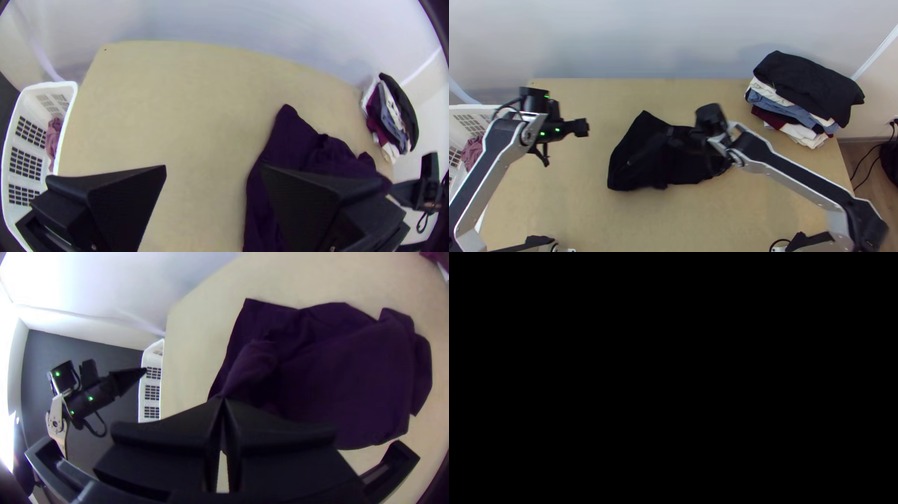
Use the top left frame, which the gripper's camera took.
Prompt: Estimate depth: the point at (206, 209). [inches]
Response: 9.9

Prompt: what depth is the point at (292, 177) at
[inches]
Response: 2.8

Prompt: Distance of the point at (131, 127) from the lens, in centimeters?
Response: 28.4

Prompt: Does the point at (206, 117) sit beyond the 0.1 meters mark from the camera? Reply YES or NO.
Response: YES

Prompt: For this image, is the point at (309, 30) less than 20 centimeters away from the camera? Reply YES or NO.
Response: NO

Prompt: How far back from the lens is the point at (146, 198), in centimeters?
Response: 7.7

